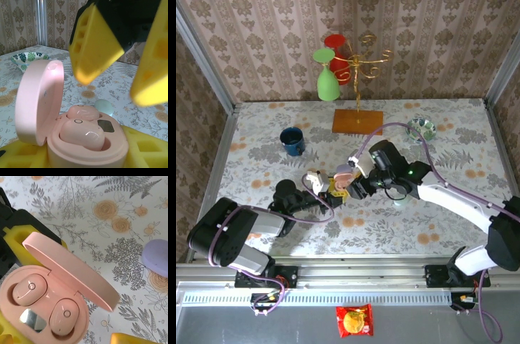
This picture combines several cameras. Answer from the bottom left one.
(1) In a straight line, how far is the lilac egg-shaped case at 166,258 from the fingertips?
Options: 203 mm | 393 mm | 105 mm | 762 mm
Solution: 203 mm
